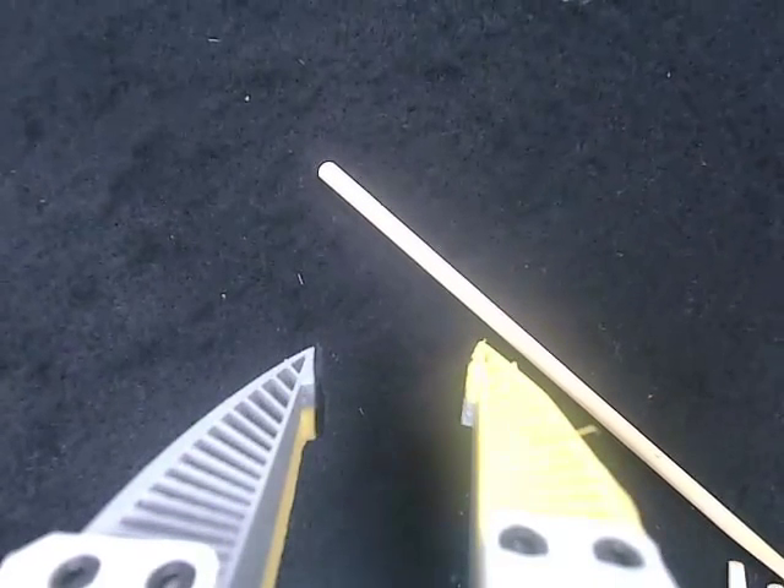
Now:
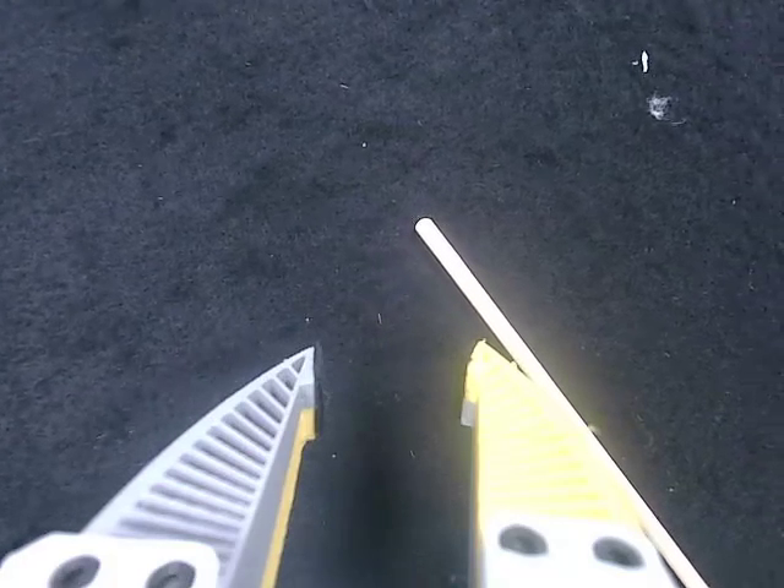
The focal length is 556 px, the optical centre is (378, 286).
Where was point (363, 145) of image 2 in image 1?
[246, 99]
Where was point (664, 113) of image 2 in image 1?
out of view
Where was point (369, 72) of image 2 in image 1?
[236, 19]
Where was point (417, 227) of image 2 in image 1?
[320, 174]
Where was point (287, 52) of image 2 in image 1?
[143, 17]
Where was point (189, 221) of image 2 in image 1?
[76, 218]
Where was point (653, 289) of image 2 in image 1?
[593, 188]
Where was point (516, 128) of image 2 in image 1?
[409, 44]
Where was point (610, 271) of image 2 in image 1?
[542, 178]
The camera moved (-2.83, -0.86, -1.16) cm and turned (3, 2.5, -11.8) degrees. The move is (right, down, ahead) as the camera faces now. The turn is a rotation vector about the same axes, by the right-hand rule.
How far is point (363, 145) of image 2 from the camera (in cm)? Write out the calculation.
Match in image 1: (246, 99)
Lens distortion: small
Without the rotation = (246, 99) rotated by (-3, -2.5, 11.8) degrees = (261, 104)
Shift in x = 261 − 363 = -102 px
Pixels from centre = 261 − 378 = -117 px
Depth = (focal length × move right − pixels from centre × move ahead) / shift = (556 × (-2.83) − (-117) × (-1.16)) / (-102) = (-1573.48 − 135.72) / (-102) = -1709.2 / (-102) = 16.8 cm
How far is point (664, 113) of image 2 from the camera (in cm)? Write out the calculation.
Match in image 1: out of view, so can't triangulate
Estimated depth ≈ 18.4 cm
